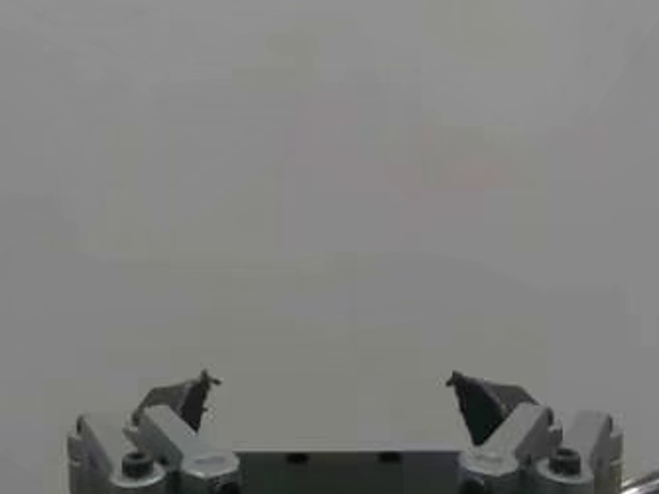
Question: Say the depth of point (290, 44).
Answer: 68.9 cm

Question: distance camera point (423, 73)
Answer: 70.0 cm

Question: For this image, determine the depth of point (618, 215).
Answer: 71.4 cm

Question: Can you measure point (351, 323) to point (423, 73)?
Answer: 27.7 cm

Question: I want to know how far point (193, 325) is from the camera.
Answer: 67.5 cm

